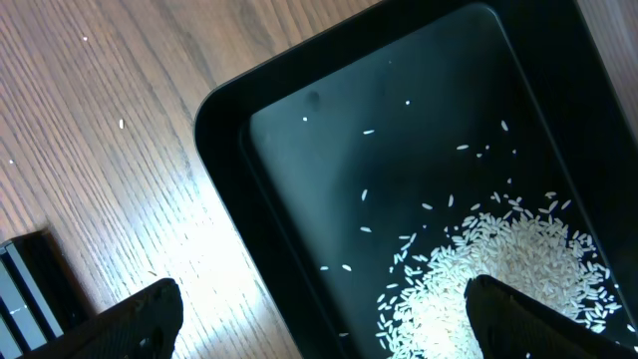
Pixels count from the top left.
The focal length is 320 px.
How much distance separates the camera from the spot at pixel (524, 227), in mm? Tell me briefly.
The range from the camera to the spot at pixel (524, 227) is 188 millimeters.
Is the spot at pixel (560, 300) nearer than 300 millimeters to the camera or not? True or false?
True.
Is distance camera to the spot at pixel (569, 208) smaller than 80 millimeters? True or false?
False.
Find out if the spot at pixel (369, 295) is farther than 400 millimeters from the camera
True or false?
False.
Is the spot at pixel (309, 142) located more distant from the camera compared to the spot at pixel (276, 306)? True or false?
True.
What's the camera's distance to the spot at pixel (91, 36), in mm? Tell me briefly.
The depth of the spot at pixel (91, 36) is 197 millimeters.
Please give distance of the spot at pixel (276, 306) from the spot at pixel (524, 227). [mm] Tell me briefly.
The spot at pixel (276, 306) and the spot at pixel (524, 227) are 149 millimeters apart.
